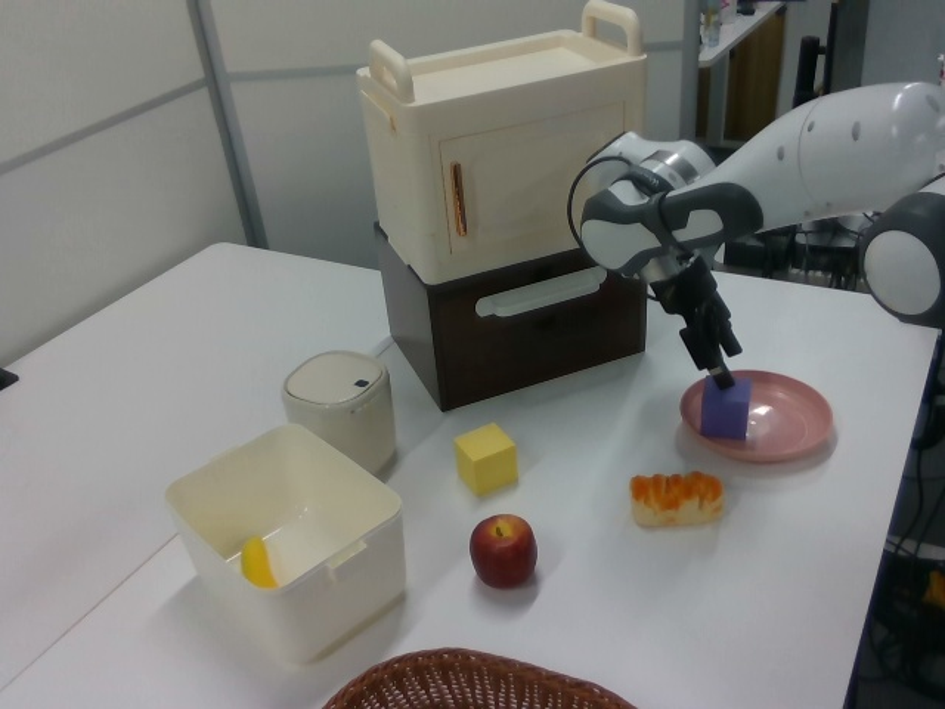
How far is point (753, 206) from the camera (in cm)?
84.7
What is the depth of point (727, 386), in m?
1.159
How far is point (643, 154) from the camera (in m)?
1.056
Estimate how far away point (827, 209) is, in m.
0.809
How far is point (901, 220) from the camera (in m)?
0.676
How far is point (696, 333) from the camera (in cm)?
112.4
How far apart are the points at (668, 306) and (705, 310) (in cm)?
5.1
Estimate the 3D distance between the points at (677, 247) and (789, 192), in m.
0.143
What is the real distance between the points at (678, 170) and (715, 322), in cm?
23.7
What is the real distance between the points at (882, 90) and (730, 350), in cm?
53.9
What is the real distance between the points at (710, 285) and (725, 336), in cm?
11.5
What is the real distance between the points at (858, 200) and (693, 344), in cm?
38.5
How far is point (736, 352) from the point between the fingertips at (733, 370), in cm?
4.3
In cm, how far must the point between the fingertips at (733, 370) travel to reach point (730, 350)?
4.4
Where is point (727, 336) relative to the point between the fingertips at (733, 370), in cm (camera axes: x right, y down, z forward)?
0.0, -4.6, 2.7
